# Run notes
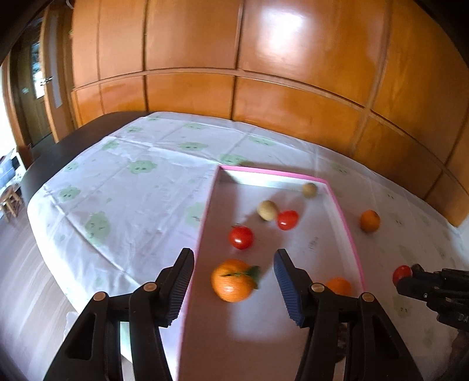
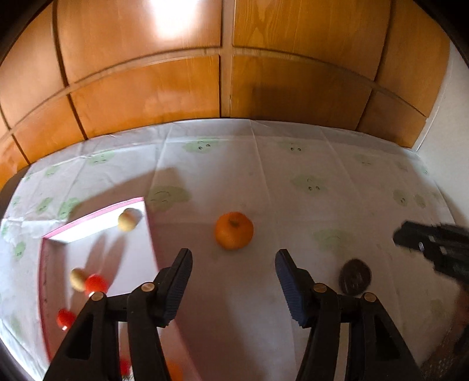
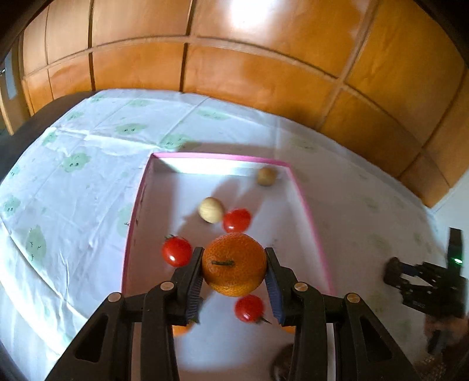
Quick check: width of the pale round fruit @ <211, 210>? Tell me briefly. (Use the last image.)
Something like 1.1 inches.
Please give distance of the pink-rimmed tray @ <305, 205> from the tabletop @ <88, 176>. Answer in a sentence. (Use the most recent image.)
It comes to 11.8 inches.
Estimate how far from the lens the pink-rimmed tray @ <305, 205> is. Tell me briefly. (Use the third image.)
About 7.9 inches from the camera.
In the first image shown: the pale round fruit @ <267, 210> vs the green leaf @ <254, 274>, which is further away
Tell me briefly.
The pale round fruit.
